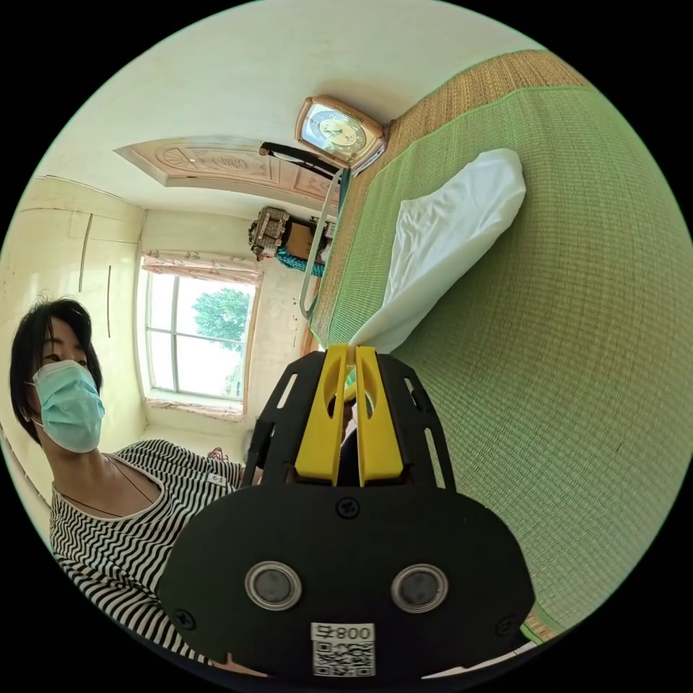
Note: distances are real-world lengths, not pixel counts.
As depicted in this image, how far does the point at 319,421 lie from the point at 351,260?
2.629ft

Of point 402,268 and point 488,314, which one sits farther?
point 402,268

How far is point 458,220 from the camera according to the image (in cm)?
29.6

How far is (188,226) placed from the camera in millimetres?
2109

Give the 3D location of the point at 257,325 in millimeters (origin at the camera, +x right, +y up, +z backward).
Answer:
(-1576, 463, -3223)

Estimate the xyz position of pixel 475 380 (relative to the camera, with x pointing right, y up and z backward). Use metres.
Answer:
(0.183, -0.039, -0.258)

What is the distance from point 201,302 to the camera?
9.238ft

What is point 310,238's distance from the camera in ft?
7.636

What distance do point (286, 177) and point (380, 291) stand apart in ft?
5.764

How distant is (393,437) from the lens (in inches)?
2.77

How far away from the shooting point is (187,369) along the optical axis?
10.530 ft

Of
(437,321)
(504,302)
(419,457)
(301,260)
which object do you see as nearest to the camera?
(419,457)

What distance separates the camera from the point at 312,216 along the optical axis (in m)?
2.069

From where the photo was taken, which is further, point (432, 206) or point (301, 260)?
point (301, 260)

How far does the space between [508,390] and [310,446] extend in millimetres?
261

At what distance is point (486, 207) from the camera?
235 millimetres

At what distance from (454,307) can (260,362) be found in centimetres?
368.6

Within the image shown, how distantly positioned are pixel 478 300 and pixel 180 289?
3.947 metres

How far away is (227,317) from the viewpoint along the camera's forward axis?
3.086m

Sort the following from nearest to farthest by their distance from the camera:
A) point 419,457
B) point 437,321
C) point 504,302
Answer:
point 419,457
point 504,302
point 437,321

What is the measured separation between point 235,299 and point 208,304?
50.9 centimetres

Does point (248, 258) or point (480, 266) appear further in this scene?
point (248, 258)

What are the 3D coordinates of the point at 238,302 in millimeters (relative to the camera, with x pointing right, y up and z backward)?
(-1860, 852, -3026)
